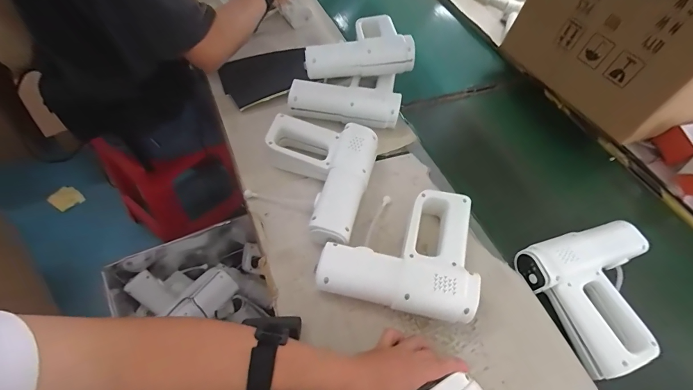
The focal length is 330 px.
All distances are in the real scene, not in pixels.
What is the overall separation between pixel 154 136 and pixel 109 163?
0.355 metres

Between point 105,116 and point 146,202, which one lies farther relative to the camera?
point 146,202

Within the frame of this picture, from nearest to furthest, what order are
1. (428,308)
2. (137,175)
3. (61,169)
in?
(428,308), (137,175), (61,169)

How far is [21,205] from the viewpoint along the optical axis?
47.79 inches

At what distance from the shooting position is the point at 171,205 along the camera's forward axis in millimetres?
1092

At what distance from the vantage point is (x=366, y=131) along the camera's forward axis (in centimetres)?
55.7

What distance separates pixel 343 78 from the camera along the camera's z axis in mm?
668

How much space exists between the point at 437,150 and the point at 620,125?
34.6 centimetres

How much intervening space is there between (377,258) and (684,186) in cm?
64.3

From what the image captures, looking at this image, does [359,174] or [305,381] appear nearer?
[305,381]

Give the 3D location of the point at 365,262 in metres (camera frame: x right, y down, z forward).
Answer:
(0.025, 0.089, 0.437)

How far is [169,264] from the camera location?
92.0 centimetres

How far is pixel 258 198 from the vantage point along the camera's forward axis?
1.761 ft

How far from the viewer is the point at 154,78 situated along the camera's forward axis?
632 mm

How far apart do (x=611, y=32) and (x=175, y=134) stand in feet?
3.092

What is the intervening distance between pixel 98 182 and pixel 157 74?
101.5 cm

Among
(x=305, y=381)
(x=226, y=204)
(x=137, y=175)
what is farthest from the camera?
(x=226, y=204)

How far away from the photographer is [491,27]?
41.01 inches

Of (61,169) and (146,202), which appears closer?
(146,202)

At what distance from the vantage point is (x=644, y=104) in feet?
1.951

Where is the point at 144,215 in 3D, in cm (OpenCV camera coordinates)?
(-72.0, 7.4, 116.6)

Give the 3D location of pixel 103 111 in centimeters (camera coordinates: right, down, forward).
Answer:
(-53.8, -18.6, 72.7)

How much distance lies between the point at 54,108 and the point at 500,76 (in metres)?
1.092
